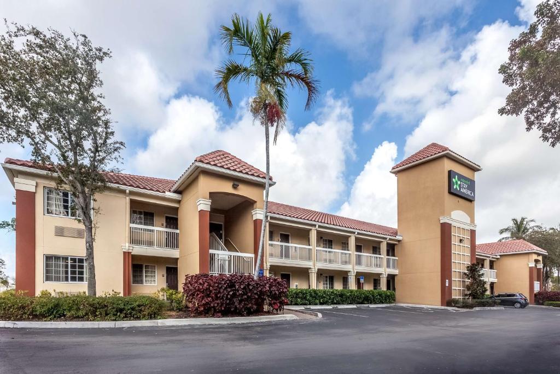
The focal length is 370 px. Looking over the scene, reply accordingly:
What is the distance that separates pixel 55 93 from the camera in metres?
14.1

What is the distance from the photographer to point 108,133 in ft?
49.7

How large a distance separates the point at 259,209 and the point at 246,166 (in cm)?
234

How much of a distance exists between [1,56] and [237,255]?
1239 cm

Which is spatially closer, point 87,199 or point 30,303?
point 30,303

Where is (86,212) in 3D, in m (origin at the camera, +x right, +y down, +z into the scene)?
(-7.98, 1.06, 15.05)

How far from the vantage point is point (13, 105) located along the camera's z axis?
13953 millimetres

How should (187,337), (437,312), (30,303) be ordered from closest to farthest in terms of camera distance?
(187,337)
(30,303)
(437,312)

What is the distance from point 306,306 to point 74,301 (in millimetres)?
13002

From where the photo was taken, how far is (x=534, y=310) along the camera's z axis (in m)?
27.1

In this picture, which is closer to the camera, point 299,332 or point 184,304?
point 299,332

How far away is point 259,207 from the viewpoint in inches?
735

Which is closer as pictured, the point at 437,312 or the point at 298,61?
the point at 298,61

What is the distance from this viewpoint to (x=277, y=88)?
50.4 feet

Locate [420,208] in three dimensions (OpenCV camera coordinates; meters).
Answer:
(10.79, 1.63, 28.02)

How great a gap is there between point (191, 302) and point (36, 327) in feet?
16.0

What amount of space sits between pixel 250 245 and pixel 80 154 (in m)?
8.81

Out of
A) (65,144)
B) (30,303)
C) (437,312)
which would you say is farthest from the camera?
(437,312)

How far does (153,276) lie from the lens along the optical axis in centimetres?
1980

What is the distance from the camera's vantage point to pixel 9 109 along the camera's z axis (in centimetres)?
1394

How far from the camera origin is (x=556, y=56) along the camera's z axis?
281 inches

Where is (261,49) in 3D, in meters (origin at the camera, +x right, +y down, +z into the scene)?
(-0.76, -5.59, 14.82)

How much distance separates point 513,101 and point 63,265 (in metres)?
17.8
